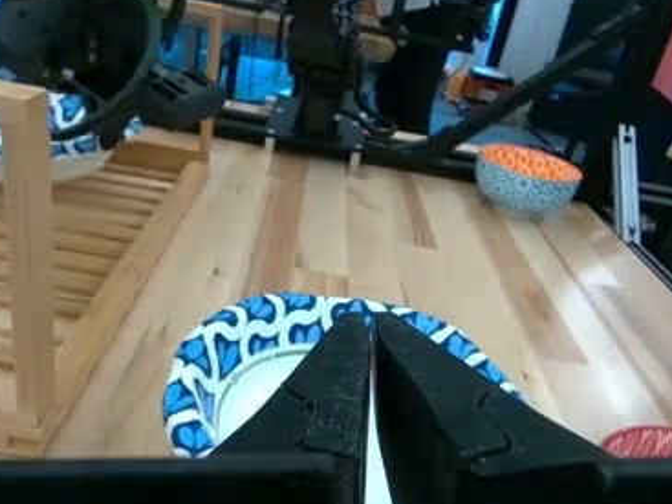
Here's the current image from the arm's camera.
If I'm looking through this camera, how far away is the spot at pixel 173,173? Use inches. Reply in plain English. The spot at pixel 173,173 lies at roughly 24 in from the camera.
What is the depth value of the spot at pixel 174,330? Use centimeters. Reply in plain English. The z-distance from the camera to the spot at pixel 174,330 is 38 cm.
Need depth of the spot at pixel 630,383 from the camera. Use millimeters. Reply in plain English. Relative to the camera, the spot at pixel 630,383 sits at a depth of 435 mm.
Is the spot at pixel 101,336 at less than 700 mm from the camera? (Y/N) Y
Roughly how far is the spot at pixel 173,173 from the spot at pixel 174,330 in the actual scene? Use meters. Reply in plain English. The distance from the spot at pixel 173,173 to the spot at pixel 174,330 is 0.28 m.
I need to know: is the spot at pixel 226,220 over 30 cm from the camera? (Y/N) Y
